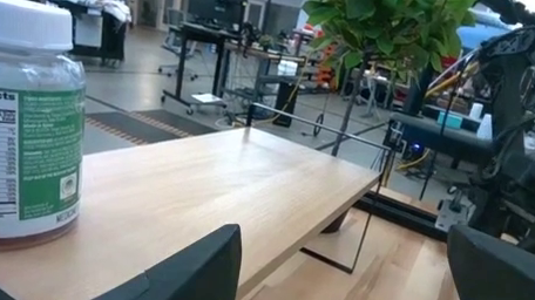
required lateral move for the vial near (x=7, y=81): left
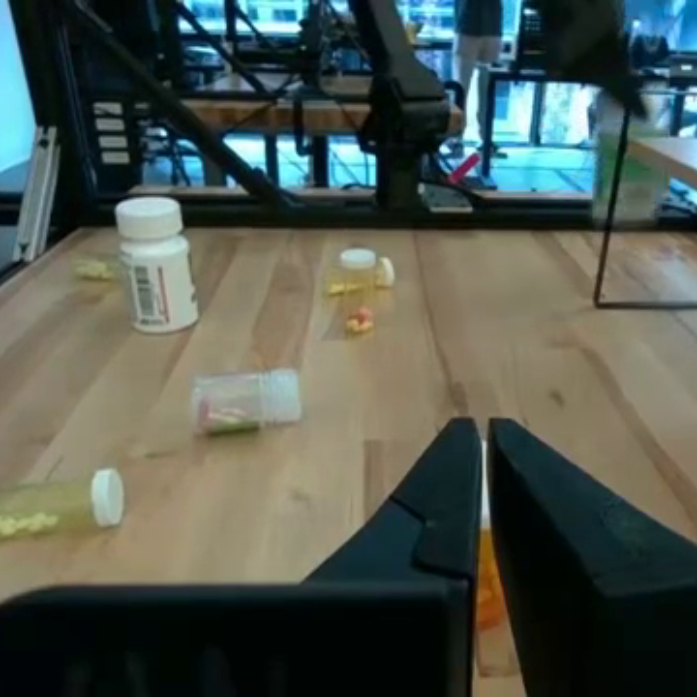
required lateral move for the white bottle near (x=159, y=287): left
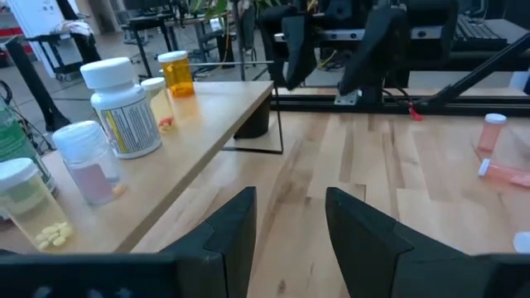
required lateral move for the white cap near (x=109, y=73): left
